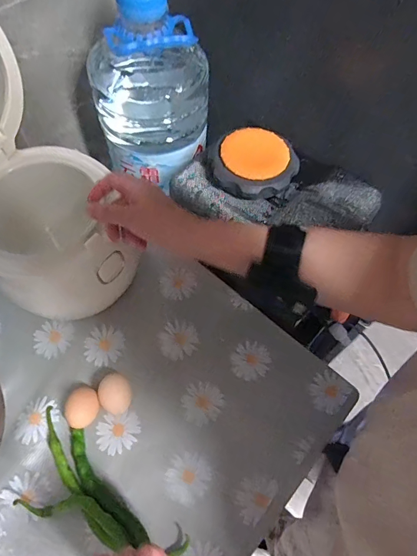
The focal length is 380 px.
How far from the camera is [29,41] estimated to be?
0.504 m

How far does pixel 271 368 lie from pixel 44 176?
1.353 ft

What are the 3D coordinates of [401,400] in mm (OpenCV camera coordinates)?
(162, 103, 308)

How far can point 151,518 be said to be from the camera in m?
0.444

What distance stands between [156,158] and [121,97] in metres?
0.093

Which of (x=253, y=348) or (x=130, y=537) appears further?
(x=253, y=348)

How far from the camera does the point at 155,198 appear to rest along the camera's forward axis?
39.9 centimetres

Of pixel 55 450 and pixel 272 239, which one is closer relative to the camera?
pixel 272 239

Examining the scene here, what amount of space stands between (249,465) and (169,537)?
12.7cm

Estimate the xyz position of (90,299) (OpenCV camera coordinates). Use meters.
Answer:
(-0.161, 0.030, 0.512)

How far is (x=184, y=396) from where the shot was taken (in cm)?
51.7

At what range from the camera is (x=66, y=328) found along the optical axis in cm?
55.7

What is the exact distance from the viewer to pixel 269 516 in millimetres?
441

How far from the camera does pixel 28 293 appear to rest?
1.556 feet

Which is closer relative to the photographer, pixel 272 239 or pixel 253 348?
pixel 272 239

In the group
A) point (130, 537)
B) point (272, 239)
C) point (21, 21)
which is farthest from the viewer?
point (21, 21)

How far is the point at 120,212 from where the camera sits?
0.396 metres

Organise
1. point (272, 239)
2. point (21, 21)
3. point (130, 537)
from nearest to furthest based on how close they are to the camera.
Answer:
1. point (272, 239)
2. point (130, 537)
3. point (21, 21)

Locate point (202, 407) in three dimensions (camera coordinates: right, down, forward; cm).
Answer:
(-0.8, 17.9, 50.9)

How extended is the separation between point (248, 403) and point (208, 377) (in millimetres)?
67

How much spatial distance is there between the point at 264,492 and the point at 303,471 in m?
0.057

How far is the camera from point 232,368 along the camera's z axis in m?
0.533

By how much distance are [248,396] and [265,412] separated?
1.27 inches
